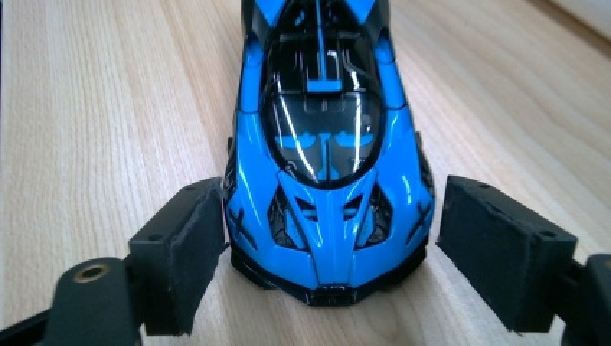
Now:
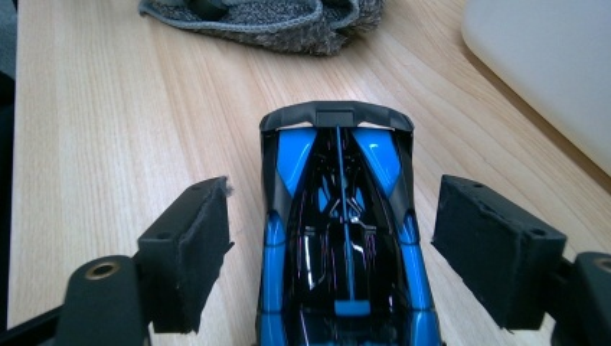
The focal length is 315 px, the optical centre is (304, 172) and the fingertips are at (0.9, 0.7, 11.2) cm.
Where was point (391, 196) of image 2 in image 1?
[365, 25]
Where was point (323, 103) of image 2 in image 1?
out of view
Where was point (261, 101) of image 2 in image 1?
out of view
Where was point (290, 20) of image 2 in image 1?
out of view
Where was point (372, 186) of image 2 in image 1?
[347, 12]
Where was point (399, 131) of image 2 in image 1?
out of view
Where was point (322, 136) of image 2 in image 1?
out of view
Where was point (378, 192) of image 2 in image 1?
[353, 19]
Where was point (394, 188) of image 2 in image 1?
[368, 18]
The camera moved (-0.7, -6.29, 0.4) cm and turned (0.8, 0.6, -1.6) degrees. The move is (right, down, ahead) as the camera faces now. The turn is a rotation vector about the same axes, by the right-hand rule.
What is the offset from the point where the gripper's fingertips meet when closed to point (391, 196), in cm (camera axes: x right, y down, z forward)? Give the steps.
Same point in image 1: (365, 25)
Lens distortion: small
With the camera's turn undone = (365, 25) rotated by (-0.8, -0.6, 1.6) degrees = (365, 32)
Disparity in y = 32 − 196 = -164 px
Pixels from centre = 32 − 172 = -140 px
Depth = (focal length × move down − pixels from centre × move ahead) ÷ disparity = (315 × (-6.29) − (-140) × 0.4) ÷ (-164) = (-1981.35 − (-56)) ÷ (-164) = -1925.35 ÷ (-164) = 11.7 cm
Right of the camera = (x − centre x) × depth ÷ focal length = (391 − 304) × 11.7 ÷ 315 = 3.2 cm
Down from the camera = (y − centre y) × depth ÷ focal length = (196 − 172) × 11.7 ÷ 315 = 0.9 cm
Offset = (right, down, depth) − fingertips = (3.2, 0.9, 11.7) − (0.9, 0.7, 11.2) = (2.3, 0.2, 0.5) cm
Is that point where the fingertips would close? maybe
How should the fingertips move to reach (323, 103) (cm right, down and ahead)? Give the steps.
Same point in image 1: out of view, so can't triangulate
Depth by eye ≈ 14.2 cm
Right of the camera = (x − centre x) × depth ÷ focal length = (323 − 304) × 14.2 ÷ 315 = 0.9 cm
Down from the camera = (y − centre y) × depth ÷ focal length = (103 − 172) × 14.2 ÷ 315 = -3.1 cm
Offset = (right, down, depth) − fingertips = (0.9, -3.1, 14.2) − (0.9, 0.7, 11.2) = (0.0, -3.8, 3.0) cm
Is that point where the fingertips would close? no
